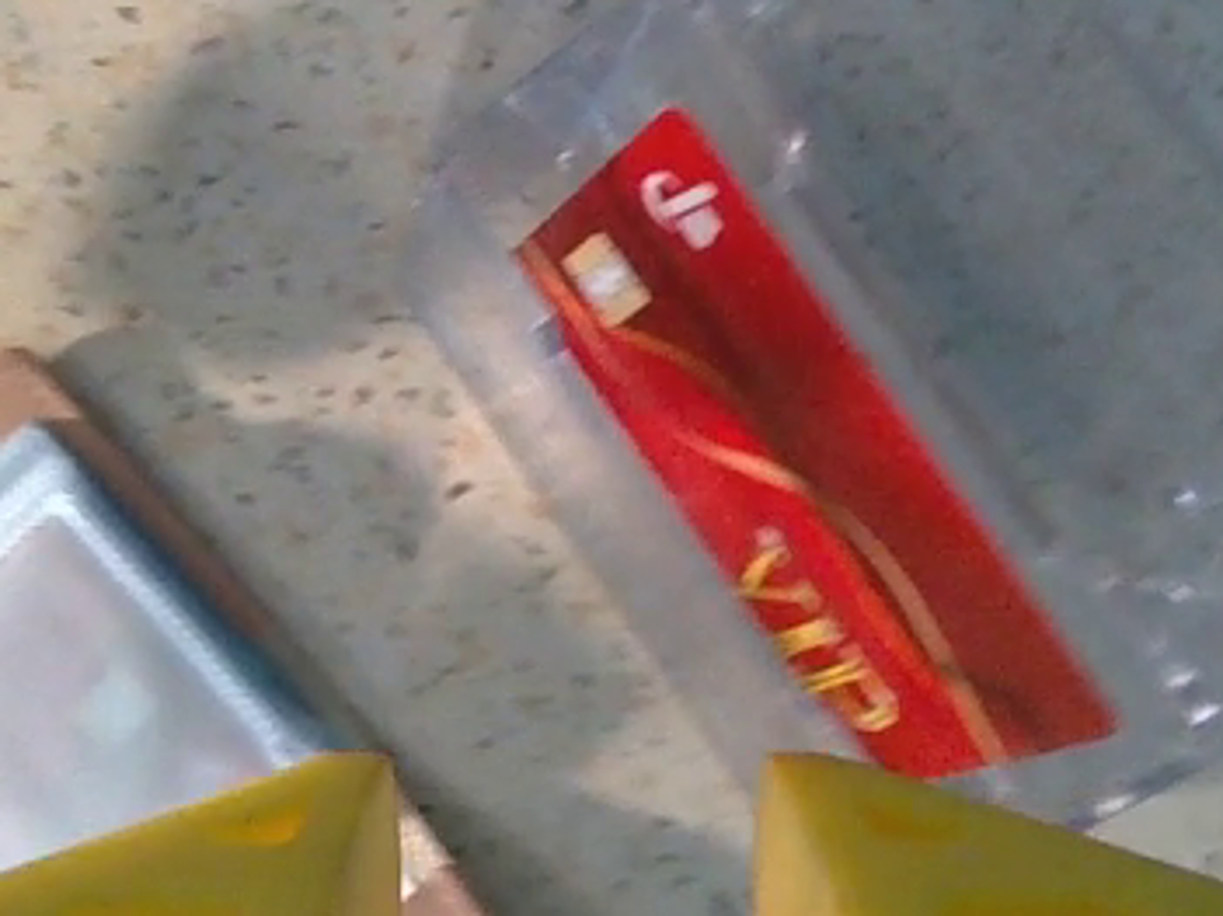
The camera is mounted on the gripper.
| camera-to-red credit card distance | 0.161 metres |
